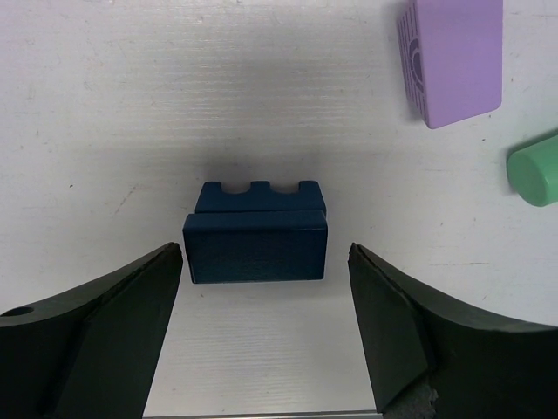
Would a sideways shift to the camera's right take the gripper toward or away from the purple block at (450, 38)?
1: away from
2: toward
2: toward

If you stood in front of the camera facing into its lens, which hand would be on the side of the purple block at (450, 38): left or right?
1: right
2: left
2: left

Would sliding the notched blue block at (256, 235) a little leftward in the image bring it nearer to the mint green cylinder at (534, 165)?
1: no
2: yes
1: no

If the notched blue block at (256, 235) drifted to the left in the image and the mint green cylinder at (534, 165) didn't move, would the two get closer horizontally?
1: yes
2: no
2: no

If the picture were mirrored top-to-bottom, would the mint green cylinder at (534, 165) then sit nearer the top edge than the purple block at (450, 38)?
1: no
2: yes
2: yes

